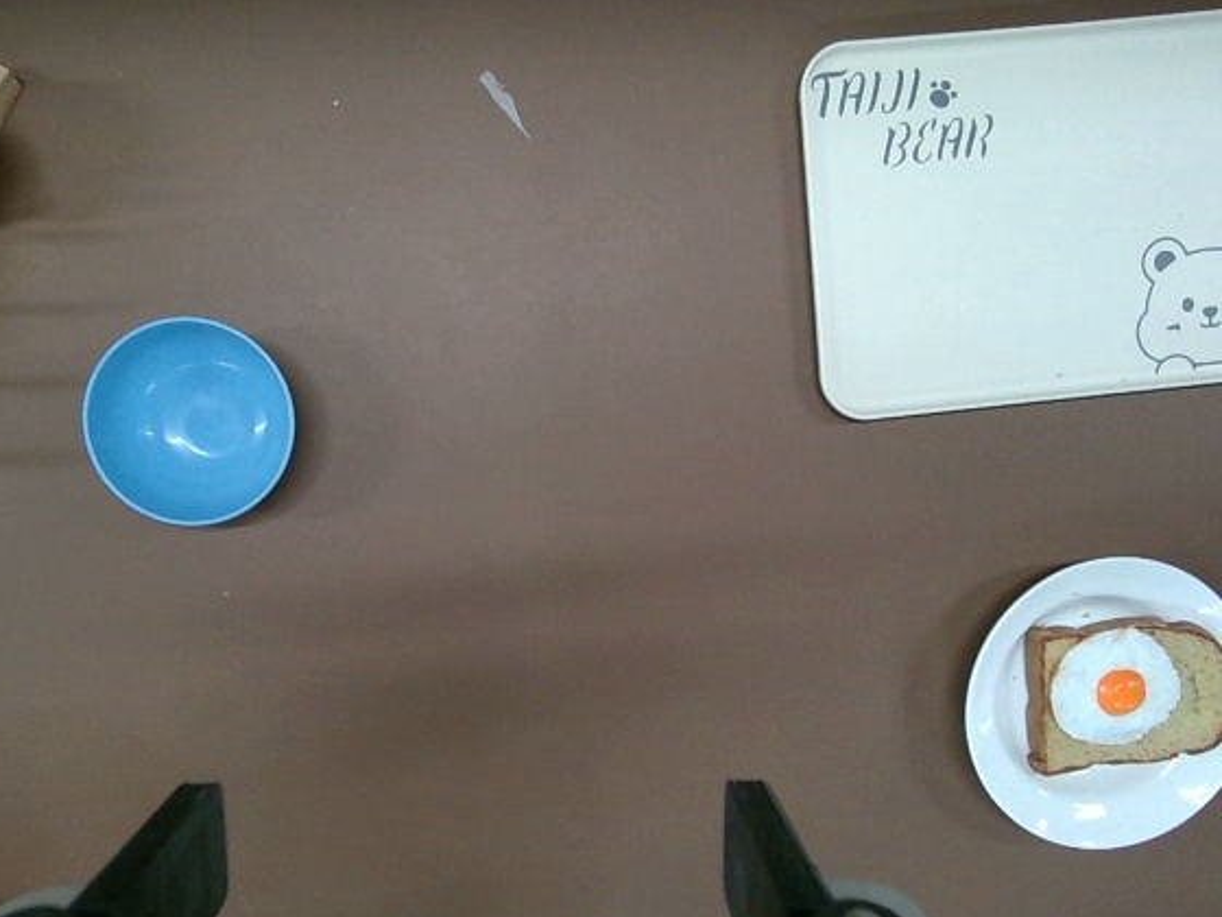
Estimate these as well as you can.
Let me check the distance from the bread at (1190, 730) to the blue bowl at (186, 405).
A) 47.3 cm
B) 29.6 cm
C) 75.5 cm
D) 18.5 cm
C
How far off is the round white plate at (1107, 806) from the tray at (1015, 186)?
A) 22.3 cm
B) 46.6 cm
B
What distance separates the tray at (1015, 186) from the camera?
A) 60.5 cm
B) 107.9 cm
A
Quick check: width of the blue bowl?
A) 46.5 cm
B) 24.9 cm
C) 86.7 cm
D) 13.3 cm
D
